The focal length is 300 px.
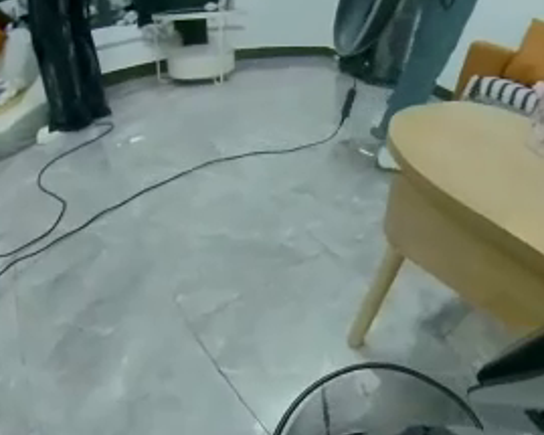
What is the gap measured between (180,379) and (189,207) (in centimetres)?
56.6

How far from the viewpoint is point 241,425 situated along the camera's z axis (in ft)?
1.679

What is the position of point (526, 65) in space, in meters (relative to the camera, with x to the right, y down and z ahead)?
(1.249, -0.928, 1.244)

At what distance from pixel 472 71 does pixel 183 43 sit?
2.026m

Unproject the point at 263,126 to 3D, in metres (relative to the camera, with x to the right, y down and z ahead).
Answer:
(-0.051, -0.425, 1.546)

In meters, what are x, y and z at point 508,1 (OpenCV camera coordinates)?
(1.299, -1.523, 1.449)

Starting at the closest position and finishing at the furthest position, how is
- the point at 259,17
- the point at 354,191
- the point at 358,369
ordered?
the point at 358,369
the point at 354,191
the point at 259,17

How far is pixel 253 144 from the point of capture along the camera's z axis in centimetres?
139.0

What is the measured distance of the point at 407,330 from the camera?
613 mm

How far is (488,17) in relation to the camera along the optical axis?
1.610 meters

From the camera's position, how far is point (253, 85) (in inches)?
82.91

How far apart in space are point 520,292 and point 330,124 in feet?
4.762

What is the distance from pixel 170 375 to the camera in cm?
61.5

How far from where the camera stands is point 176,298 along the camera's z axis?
0.768 metres

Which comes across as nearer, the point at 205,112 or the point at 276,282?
the point at 276,282

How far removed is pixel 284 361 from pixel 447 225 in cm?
45.6

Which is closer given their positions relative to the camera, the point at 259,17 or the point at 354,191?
the point at 354,191

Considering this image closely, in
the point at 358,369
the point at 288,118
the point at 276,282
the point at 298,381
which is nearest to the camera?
the point at 358,369

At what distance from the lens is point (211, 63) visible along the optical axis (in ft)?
6.983

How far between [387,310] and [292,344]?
0.234 metres

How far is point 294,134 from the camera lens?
146.4 cm

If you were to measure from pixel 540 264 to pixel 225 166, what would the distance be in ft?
3.772

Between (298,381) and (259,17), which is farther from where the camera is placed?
(259,17)
